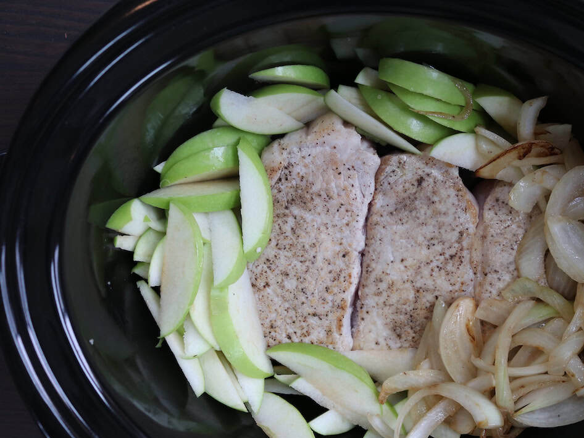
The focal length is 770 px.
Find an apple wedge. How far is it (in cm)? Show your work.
Position in the image: (180, 268)
Edge pixels: (172, 332), (185, 210)
Size in the image = sqrt((185 - 172)^2 + (332 - 210)^2) = 123 px
Physical size ≈ 6.5 cm
Distance from the camera = focal length * physical size / size in the image = 770 * 6.5 / 123 = 40.7 cm
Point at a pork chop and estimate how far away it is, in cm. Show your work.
Position in the image: (315, 234)
Edge pixels: (301, 341), (329, 113)
Size in the image = sqrt((329 - 301)^2 + (341 - 113)^2) = 230 px
Physical size ≈ 12.9 cm
Distance from the camera = focal length * physical size / size in the image = 770 * 12.9 / 230 = 43.2 cm
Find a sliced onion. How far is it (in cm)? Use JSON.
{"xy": [573, 406], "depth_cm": 40.9}
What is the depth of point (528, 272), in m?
0.422
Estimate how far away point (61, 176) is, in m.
0.354
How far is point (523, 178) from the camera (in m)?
0.412
